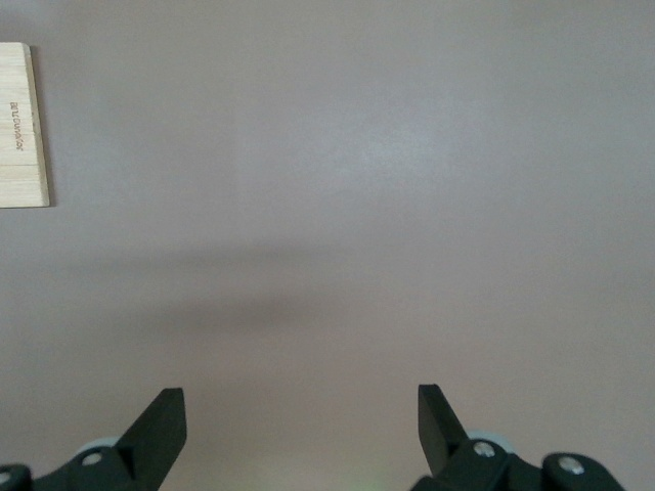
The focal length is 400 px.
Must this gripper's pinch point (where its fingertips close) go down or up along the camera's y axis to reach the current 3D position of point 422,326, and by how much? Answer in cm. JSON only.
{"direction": "down", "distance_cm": 7.2}

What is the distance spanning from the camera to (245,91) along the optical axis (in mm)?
605

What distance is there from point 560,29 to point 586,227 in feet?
1.018

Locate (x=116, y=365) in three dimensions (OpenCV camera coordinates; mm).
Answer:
(-358, 199, 658)

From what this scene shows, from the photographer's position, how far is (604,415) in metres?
0.678

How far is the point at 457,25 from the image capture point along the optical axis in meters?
0.595

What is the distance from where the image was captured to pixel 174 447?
0.458 ft

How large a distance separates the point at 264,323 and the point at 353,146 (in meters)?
0.319

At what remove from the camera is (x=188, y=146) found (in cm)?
61.4

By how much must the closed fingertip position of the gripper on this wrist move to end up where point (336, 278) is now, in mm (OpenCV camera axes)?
(21, -9, 479)

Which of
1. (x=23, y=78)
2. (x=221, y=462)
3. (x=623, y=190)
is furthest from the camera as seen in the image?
(x=221, y=462)

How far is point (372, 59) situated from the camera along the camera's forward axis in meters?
0.601

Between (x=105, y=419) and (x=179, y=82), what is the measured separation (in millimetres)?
572

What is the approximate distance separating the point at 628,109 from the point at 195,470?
927mm

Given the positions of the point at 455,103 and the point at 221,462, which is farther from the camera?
the point at 221,462

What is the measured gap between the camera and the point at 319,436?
26.65 inches

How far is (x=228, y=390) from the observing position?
66.5 centimetres

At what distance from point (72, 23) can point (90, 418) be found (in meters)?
0.635

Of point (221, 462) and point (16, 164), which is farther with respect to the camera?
point (221, 462)

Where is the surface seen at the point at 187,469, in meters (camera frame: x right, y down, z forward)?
(-0.247, 0.386, 0.682)

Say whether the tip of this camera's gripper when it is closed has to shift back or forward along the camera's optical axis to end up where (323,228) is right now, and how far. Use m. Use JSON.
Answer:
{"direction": "forward", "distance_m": 0.469}

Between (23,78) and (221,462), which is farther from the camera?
(221,462)

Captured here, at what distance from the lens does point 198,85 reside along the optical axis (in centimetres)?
60.3

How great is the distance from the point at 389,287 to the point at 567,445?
42.5 centimetres

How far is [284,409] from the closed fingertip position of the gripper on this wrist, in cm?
55.5

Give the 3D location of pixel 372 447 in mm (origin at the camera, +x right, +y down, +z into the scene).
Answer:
(72, 347, 681)

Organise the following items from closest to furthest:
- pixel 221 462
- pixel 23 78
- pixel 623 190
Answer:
pixel 23 78 < pixel 623 190 < pixel 221 462
